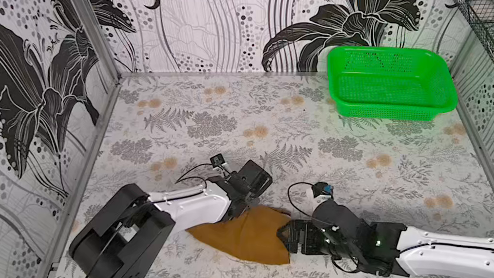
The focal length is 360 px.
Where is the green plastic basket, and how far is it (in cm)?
(382, 82), 121.4 cm
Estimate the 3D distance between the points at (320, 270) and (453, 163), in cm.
49.7
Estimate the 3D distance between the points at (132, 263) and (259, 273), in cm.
44.2
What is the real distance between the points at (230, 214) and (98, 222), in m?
0.25
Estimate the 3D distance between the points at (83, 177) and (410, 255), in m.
0.91
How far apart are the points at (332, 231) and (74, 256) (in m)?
0.41
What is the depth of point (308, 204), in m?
0.93
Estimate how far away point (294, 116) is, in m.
1.13
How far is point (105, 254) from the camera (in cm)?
46.0
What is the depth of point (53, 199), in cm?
93.3
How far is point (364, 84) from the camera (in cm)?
120.5
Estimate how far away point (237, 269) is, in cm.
83.6
